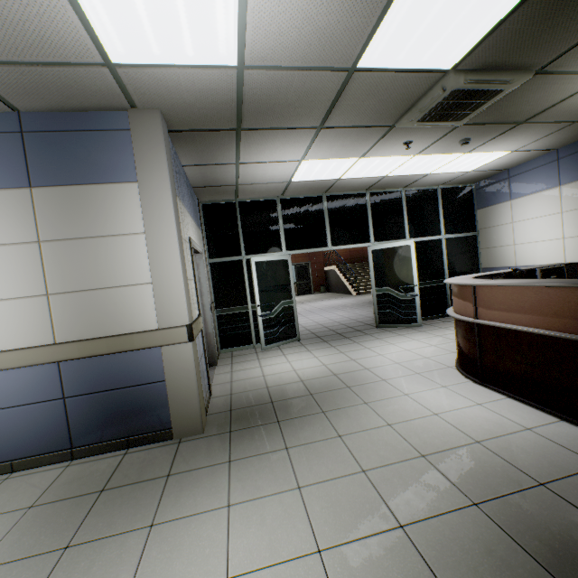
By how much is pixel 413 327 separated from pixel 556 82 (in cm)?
467

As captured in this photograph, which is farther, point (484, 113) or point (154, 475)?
point (484, 113)

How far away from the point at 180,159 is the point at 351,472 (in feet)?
13.7

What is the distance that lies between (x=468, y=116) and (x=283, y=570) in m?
4.76

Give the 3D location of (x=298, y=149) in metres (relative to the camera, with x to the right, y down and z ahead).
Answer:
(0.14, -1.99, 4.13)

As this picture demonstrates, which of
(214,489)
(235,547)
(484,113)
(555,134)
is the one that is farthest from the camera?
(555,134)

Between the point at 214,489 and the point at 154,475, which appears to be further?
the point at 154,475

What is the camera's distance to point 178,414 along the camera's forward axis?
295cm

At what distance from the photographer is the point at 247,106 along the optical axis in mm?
2955

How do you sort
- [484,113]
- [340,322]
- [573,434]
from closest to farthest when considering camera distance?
1. [573,434]
2. [484,113]
3. [340,322]

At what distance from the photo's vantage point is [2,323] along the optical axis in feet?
8.73

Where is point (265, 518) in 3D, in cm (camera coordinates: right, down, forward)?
(-15, 147, 185)

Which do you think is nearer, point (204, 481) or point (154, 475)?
point (204, 481)

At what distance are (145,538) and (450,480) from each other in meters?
2.03

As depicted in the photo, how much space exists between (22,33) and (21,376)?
2.72 meters

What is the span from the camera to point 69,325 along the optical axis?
2.77 meters

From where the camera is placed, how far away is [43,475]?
260 centimetres

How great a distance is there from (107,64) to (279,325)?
195 inches

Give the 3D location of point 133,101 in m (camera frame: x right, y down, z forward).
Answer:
(-1.45, -1.75, 2.70)

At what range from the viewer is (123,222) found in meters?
2.83

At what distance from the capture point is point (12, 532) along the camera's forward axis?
1.98m

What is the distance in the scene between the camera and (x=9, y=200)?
8.68ft

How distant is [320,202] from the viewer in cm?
665
